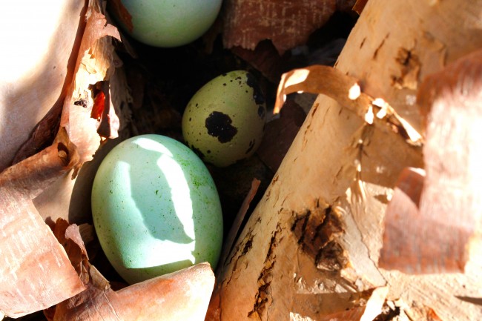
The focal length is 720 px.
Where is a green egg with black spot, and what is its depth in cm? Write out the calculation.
Location: (225, 118)
Opposite edges: (205, 161), (248, 72)
Apparent span = sqrt((248 - 205)^2 + (161 - 72)^2) = 99 px
True span ≈ 3.6 cm
Distance from the camera = focal length * true span / apparent span = 720 * 3.6 / 99 = 26.2 cm
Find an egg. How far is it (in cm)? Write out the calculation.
Location: (155, 208)
Opposite edges: (133, 137), (174, 270)
Apparent span = sqrt((174 - 133)^2 + (270 - 137)^2) = 139 px
True span ≈ 4.5 cm
Distance from the camera = focal length * true span / apparent span = 720 * 4.5 / 139 = 23.3 cm
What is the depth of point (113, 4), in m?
0.255
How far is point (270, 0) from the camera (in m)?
0.274
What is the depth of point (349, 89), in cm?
18.2
